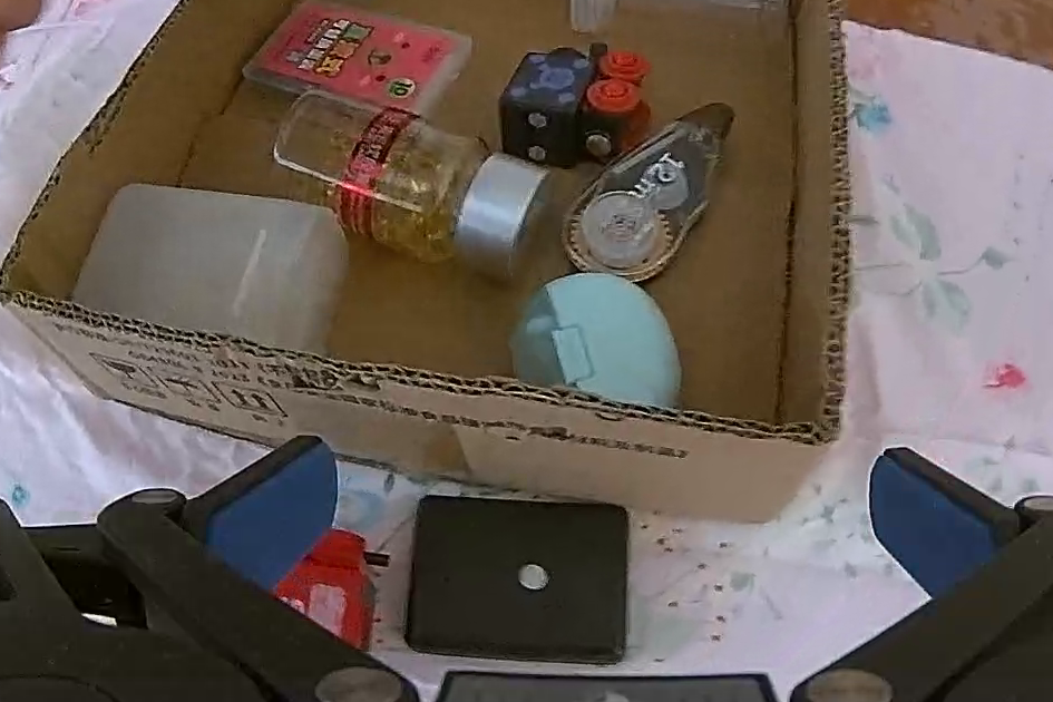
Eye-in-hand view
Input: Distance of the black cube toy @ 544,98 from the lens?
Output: 11.6 in
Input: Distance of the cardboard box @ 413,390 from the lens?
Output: 7.8 in
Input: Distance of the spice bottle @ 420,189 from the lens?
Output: 10.1 in
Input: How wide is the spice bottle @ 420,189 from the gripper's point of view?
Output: 1.6 in
